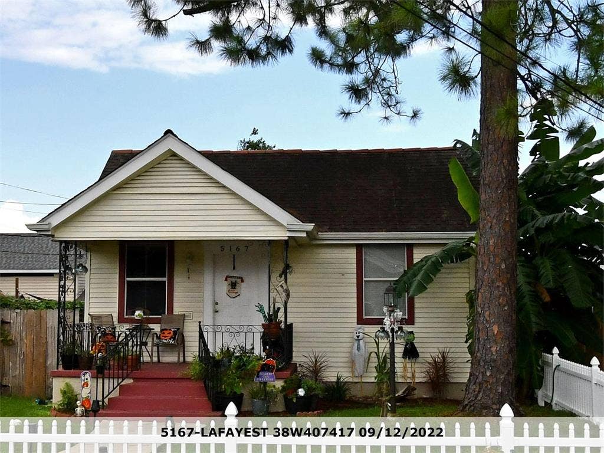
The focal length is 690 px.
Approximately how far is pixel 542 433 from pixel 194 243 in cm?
889

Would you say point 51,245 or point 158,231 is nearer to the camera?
point 158,231

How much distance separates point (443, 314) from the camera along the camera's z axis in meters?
13.8

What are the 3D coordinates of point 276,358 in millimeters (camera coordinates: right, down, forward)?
(-439, 2308, 12102)

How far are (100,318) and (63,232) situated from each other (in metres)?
2.24

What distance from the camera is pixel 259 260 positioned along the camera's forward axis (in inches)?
550

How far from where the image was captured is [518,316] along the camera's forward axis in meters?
11.1

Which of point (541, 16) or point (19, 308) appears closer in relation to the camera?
point (541, 16)

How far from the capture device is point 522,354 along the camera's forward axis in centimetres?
1133

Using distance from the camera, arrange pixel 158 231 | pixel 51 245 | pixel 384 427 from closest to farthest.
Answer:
pixel 384 427
pixel 158 231
pixel 51 245

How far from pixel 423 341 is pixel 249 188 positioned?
4.78 m

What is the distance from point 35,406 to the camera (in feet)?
41.8

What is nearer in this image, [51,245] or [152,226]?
[152,226]

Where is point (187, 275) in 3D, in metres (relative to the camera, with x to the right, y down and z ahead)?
(-2.32, 0.99, 14.05)

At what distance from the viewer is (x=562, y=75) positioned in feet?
28.5

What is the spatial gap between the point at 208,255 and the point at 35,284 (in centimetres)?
2008

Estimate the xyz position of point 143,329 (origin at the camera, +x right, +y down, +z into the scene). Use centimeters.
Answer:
(-302, 196, 1317)

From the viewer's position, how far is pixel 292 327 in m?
13.8

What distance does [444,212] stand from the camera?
14109mm

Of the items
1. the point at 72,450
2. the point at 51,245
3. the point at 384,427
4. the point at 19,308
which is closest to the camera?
the point at 384,427

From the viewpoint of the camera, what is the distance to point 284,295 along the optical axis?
1238 cm

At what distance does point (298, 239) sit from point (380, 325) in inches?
98.5

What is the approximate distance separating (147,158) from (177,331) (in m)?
3.50
